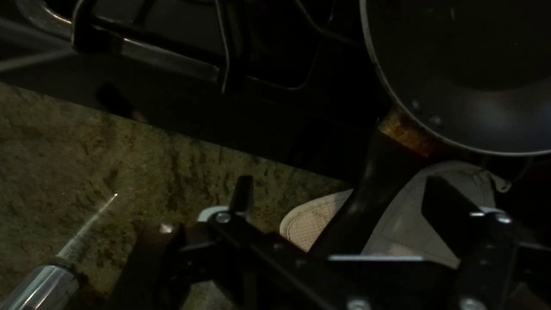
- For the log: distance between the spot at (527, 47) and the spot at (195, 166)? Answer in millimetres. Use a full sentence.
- The segment joining the spot at (527, 47) and the spot at (195, 166) has a length of 274 mm.
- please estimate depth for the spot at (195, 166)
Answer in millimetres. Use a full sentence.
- In this image, the depth of the spot at (195, 166) is roughly 311 mm.
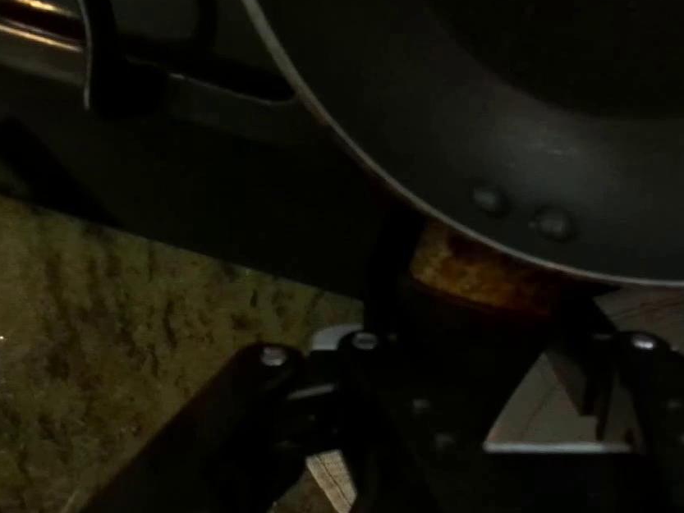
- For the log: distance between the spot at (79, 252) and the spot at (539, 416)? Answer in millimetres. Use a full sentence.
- The segment joining the spot at (79, 252) and the spot at (539, 416) has a length of 211 mm.
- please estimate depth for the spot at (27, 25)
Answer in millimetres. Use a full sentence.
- In this image, the depth of the spot at (27, 25) is roughly 198 mm.
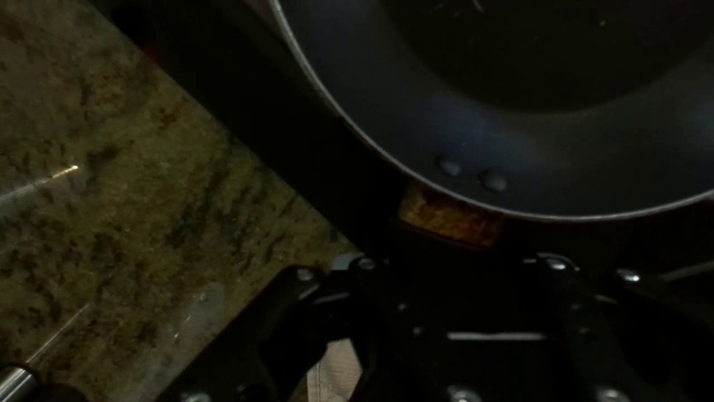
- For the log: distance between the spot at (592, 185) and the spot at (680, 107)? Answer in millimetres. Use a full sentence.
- The segment joining the spot at (592, 185) and the spot at (680, 107) has a length of 43 mm.
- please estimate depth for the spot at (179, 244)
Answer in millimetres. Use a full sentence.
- In this image, the depth of the spot at (179, 244) is roughly 268 mm.
